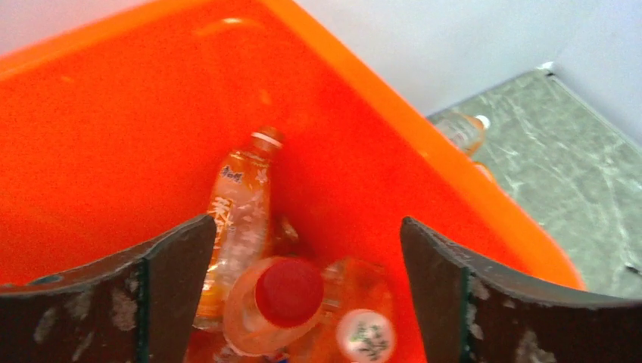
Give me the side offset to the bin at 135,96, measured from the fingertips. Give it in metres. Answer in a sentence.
The lateral move that lines the hand up with the bin at 135,96 is 0.133 m left.
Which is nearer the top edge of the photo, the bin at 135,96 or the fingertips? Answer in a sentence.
The bin at 135,96 is closer to the top edge than the fingertips.
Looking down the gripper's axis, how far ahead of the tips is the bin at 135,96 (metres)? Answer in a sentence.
The forward distance from the fingertips along the gripper's pointing direction to the bin at 135,96 is 0.120 m.
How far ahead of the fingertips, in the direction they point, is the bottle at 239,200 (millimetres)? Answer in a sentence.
The along-axis distance from the fingertips to the bottle at 239,200 works out to 97 mm.
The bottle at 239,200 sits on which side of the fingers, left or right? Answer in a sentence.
To bring the tool in line with the bottle at 239,200, nudge it left.
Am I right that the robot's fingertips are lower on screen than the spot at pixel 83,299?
No.
